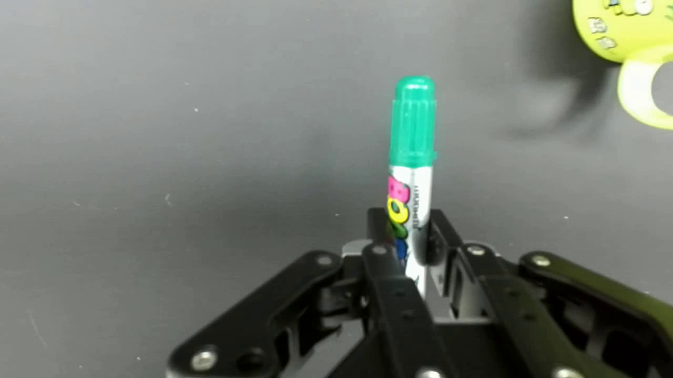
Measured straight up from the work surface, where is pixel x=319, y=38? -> approximately 0 millimetres
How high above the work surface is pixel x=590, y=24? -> approximately 16 millimetres
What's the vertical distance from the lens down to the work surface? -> approximately 249 millimetres
